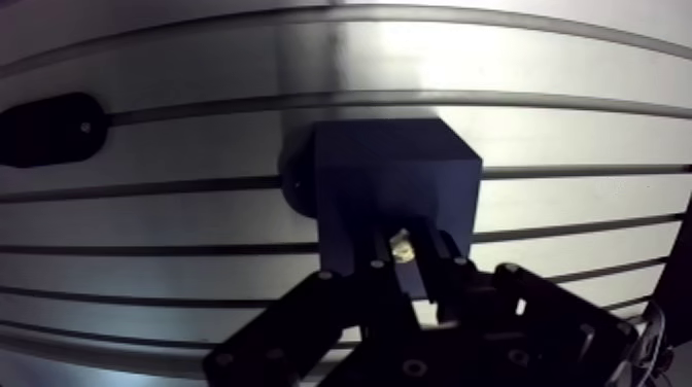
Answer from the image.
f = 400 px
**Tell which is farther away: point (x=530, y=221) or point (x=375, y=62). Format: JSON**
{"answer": "point (x=530, y=221)"}

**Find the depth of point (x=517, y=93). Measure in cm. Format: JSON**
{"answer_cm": 22.5}

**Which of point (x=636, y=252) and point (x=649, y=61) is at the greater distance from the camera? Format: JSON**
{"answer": "point (x=636, y=252)"}

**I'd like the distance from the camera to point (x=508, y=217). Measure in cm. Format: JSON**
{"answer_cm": 25.9}

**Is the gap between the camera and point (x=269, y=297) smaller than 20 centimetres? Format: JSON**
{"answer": false}

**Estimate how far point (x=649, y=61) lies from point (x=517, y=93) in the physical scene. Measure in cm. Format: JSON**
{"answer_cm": 11.9}

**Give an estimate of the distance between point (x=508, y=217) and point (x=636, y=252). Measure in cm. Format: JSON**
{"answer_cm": 16.2}

